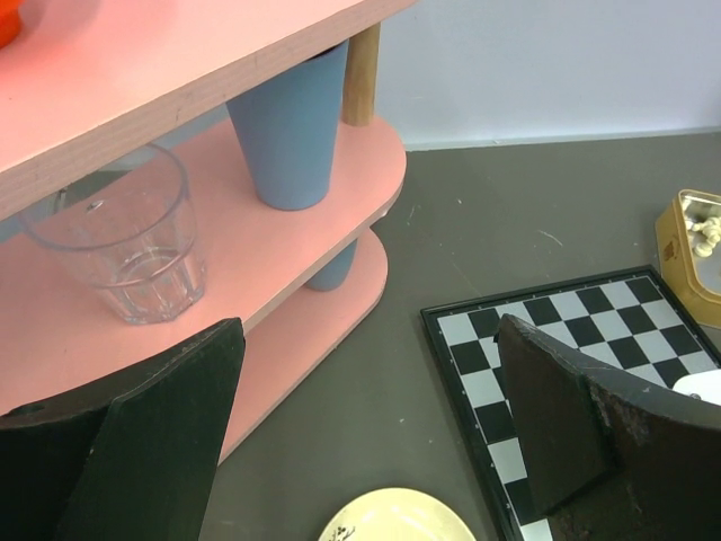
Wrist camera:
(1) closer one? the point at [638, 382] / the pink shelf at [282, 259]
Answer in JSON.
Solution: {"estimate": "point at [638, 382]"}
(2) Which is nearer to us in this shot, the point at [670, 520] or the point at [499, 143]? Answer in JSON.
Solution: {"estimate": "point at [670, 520]"}
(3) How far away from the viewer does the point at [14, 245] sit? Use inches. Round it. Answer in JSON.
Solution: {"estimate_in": 12}
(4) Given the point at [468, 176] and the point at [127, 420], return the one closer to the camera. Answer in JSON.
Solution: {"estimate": "point at [127, 420]"}
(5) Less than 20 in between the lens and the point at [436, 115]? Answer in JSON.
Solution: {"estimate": false}
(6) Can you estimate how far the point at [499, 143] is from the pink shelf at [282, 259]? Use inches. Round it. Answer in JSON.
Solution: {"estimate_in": 21}
